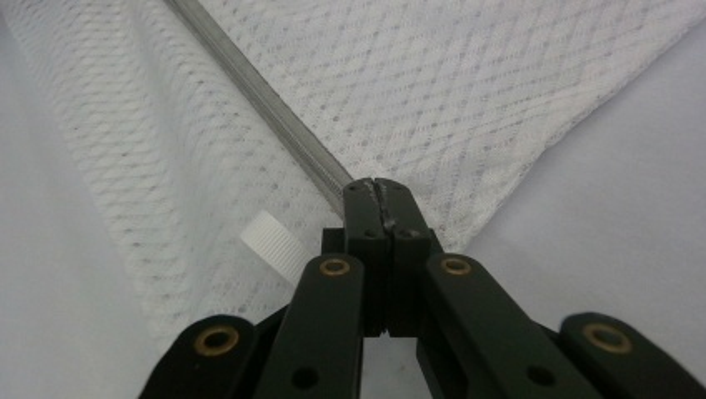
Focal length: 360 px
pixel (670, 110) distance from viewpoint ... 11.0 centimeters
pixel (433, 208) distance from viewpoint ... 10.5 centimeters
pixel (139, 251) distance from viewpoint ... 11.8 centimeters
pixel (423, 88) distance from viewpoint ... 13.2 centimeters
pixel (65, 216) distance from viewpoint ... 14.7 centimeters
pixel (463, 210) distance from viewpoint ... 10.8 centimeters
